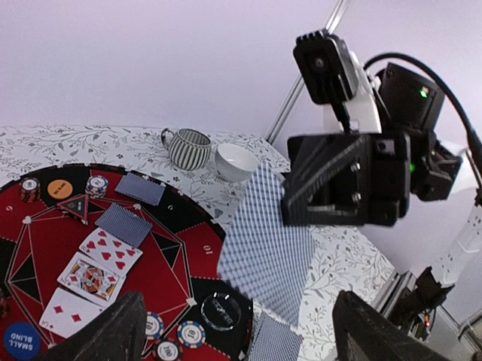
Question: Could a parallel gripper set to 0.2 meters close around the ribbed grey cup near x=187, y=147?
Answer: yep

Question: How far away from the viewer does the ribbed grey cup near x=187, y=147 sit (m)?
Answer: 0.56 meters

